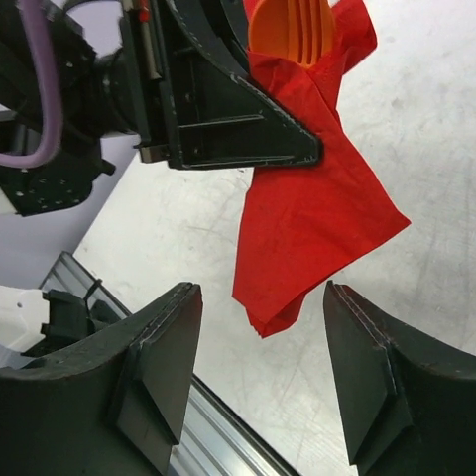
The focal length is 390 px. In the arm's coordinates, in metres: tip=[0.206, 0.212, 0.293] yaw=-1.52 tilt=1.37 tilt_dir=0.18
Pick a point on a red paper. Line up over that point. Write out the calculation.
Red paper: at (314, 218)
Spot straight below the gripper: (423, 372)
Gap right in the picture: about 0.008 m (measured parallel to the ground, though from here the point appears left of the landing spot)
Gap up in the picture: about 0.047 m
Picture right, in the arm's axes = (cos(yaw), sin(yaw)) = (cos(-1.52), sin(-1.52)) = (0.051, -0.999)
Picture up, in the arm's axes = (-sin(yaw), cos(yaw)) = (0.999, 0.051)
Move = gap right * picture right + gap up * picture up = 0.008 * (0.051, -0.999) + 0.047 * (0.999, 0.051) = (0.047, -0.006) m
Goal = tip + move = (0.206, 0.212) + (0.047, -0.006) = (0.253, 0.206) m
Length of the move = sqrt(0.047^2 + (-0.006)^2) = 0.047 m
Lined up before moving (within 0.02 m)? 0.047 >= 0.02, so no
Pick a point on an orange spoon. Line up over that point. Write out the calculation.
Orange spoon: at (295, 30)
Spot straight below the gripper: (423, 372)
Gap right in the picture: about 0.027 m (measured parallel to the ground, though from here the point appears left of the landing spot)
Gap up in the picture: about 0.115 m
Picture right, in the arm's axes = (cos(yaw), sin(yaw)) = (cos(-1.52), sin(-1.52)) = (0.051, -0.999)
Picture up, in the arm's axes = (-sin(yaw), cos(yaw)) = (0.999, 0.051)
Move = gap right * picture right + gap up * picture up = 0.027 * (0.051, -0.999) + 0.115 * (0.999, 0.051) = (0.116, -0.021) m
Goal = tip + move = (0.206, 0.212) + (0.116, -0.021) = (0.322, 0.191) m
Length of the move = sqrt(0.116^2 + (-0.021)^2) = 0.118 m
Lined up before moving (within 0.02 m)? 0.118 >= 0.02, so no
